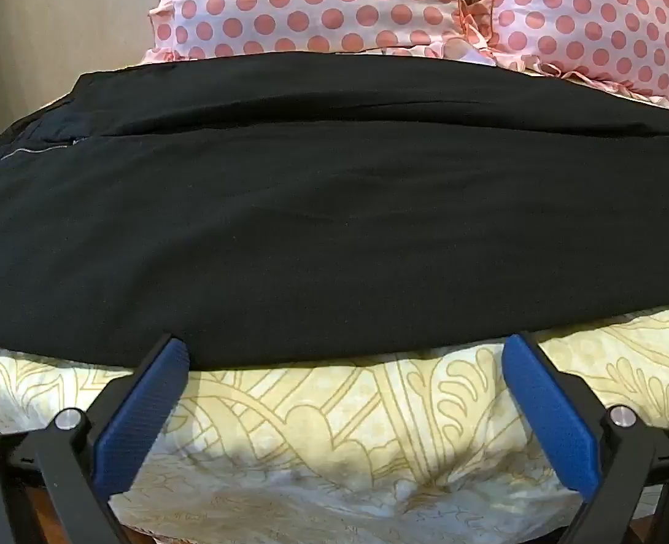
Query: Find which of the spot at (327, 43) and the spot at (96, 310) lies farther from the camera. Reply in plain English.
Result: the spot at (327, 43)
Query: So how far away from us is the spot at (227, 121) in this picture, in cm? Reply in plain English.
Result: The depth is 24.8 cm.
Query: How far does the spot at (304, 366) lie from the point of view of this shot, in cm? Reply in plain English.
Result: It's about 11.6 cm away.
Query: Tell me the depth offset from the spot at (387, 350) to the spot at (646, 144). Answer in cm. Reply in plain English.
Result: Around 10.6 cm deeper.
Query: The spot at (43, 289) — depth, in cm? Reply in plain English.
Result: I'd estimate 12.9 cm.
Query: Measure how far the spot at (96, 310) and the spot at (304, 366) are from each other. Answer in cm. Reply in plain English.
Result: Close to 8.3 cm.
